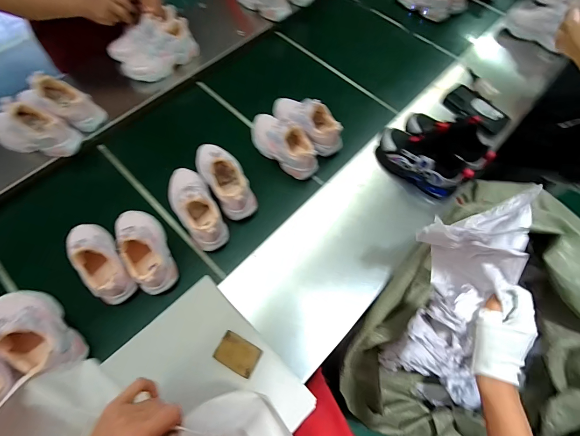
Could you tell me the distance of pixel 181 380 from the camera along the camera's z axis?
1.633ft

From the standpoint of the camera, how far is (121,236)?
54.4cm

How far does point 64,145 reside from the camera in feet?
2.210

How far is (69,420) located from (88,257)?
0.324 metres

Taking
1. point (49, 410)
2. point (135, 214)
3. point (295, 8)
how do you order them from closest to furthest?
point (49, 410)
point (135, 214)
point (295, 8)

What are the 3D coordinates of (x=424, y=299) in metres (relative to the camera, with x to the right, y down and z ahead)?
(0.278, 0.167, 0.616)

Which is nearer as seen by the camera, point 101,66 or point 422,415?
point 422,415

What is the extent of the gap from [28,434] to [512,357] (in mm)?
549

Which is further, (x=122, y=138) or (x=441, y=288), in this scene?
(x=122, y=138)

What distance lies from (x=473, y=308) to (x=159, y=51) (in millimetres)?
878

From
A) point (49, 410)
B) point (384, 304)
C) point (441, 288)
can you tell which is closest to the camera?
point (49, 410)

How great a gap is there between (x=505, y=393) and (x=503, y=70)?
0.865 m

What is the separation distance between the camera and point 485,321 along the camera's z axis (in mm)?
384

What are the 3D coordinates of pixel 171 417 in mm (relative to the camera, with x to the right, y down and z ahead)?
(-119, 199, 299)

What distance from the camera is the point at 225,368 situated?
0.508 metres

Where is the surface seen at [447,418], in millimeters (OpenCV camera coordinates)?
(341, 434, 648)

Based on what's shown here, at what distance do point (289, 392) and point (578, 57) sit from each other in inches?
39.70

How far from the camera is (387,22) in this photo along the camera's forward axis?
0.985m

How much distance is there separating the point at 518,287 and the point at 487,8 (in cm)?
108.5

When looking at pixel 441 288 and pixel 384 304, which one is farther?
pixel 384 304

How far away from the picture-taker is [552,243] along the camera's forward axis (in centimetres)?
51.1

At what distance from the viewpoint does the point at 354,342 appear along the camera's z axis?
1.942ft

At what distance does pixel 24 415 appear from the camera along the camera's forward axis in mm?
301
